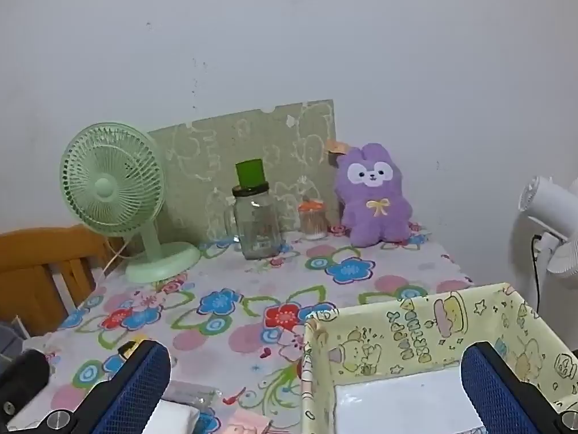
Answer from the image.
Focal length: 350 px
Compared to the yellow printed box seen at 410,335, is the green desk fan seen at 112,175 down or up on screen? up
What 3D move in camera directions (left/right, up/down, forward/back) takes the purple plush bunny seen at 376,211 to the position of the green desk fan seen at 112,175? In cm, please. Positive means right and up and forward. [-45.6, 5.6, -12.8]
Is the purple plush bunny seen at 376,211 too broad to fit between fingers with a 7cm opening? yes
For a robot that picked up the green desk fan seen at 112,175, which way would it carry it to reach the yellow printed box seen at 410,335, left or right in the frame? right
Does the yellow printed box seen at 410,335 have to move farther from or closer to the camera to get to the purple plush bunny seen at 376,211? farther
